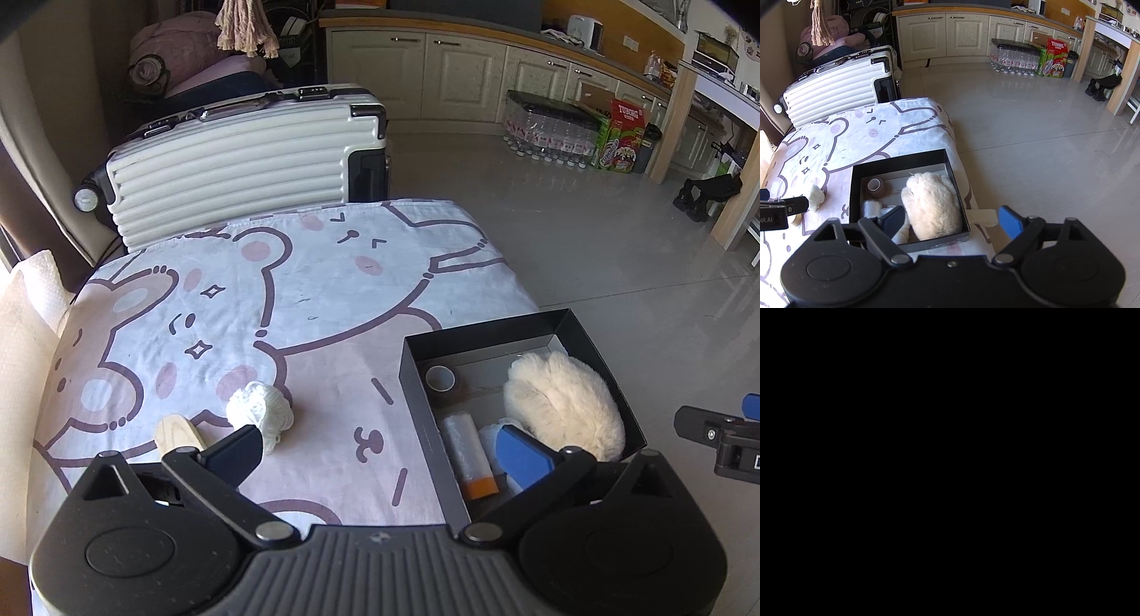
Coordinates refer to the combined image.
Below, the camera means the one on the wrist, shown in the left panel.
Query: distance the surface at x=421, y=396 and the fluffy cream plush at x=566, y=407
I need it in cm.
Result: about 13.5 centimeters
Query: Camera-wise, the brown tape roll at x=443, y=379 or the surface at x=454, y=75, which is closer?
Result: the brown tape roll at x=443, y=379
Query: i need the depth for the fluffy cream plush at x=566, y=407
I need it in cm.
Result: about 28.5 centimeters
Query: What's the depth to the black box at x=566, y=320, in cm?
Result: about 36.2 centimeters
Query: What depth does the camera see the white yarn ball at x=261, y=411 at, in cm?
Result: about 29.7 centimeters
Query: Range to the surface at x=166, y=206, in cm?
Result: about 47.7 centimeters
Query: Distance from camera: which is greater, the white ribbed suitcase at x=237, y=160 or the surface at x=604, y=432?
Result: the white ribbed suitcase at x=237, y=160
